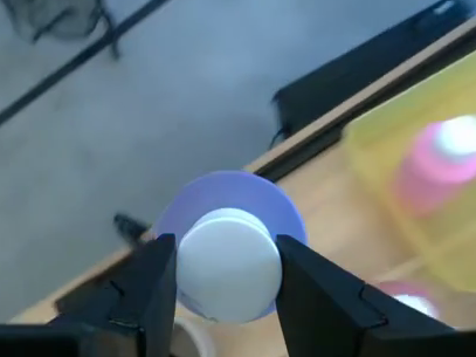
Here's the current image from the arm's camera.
Q1. What is the depth value of the pink bottle at pixel x=453, y=152 in cm?
A1. Around 25.6 centimeters.

Q2. From the wrist camera, does the pink bottle at pixel x=453, y=152 show up left or right of the gripper?
A2. Right.

